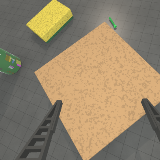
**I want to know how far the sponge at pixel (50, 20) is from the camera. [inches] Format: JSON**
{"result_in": 11.5}

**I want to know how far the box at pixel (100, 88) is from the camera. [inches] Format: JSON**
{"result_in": 6.6}

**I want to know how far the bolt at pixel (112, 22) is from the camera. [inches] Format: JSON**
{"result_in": 10.4}

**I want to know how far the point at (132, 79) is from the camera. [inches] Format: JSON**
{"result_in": 6.1}

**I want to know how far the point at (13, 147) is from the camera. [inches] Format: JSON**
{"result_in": 10.4}

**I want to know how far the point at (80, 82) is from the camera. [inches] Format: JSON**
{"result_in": 7.1}

